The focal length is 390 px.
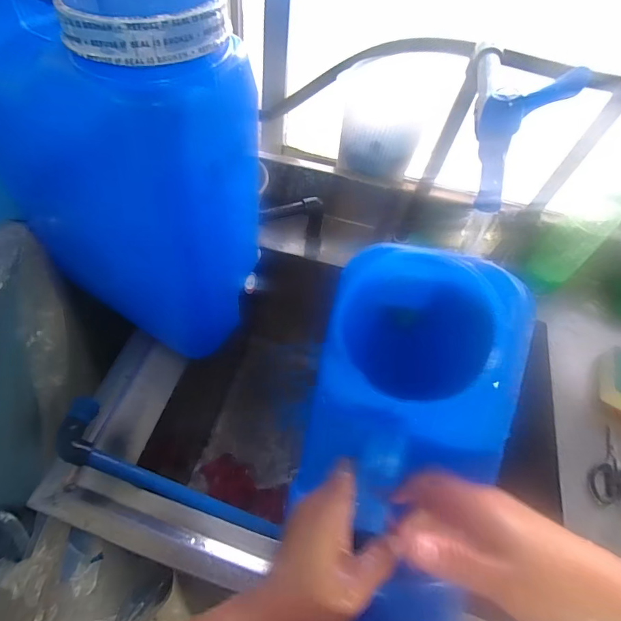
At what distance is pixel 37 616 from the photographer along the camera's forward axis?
54.1 centimetres

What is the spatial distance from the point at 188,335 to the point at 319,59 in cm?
53.3

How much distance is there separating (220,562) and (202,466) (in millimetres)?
388

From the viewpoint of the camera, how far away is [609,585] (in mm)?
228

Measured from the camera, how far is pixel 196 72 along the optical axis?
0.891 ft

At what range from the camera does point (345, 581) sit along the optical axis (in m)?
0.267

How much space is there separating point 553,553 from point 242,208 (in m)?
0.358

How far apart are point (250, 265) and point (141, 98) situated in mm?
276

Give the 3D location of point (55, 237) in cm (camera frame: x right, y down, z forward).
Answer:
(-33.3, -9.5, 47.6)

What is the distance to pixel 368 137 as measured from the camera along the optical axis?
63.3cm

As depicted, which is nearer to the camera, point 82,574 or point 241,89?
point 241,89

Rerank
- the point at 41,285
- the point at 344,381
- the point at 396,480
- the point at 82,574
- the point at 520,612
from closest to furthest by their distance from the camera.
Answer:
the point at 520,612
the point at 396,480
the point at 344,381
the point at 41,285
the point at 82,574

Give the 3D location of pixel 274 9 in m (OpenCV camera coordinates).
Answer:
(-0.061, -0.494, 0.611)

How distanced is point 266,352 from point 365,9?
676 mm

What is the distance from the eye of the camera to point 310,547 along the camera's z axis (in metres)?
0.277

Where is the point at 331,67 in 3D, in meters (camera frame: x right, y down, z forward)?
(0.035, -0.435, 0.683)

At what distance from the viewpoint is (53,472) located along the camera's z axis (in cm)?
47.1

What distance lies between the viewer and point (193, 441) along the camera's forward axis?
79.5cm

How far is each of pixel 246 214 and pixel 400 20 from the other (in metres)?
0.458

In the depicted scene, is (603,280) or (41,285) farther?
(603,280)

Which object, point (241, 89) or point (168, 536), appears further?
point (168, 536)

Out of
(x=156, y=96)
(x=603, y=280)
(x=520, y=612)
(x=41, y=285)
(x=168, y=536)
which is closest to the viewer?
(x=520, y=612)

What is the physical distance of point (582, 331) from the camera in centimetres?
68.3
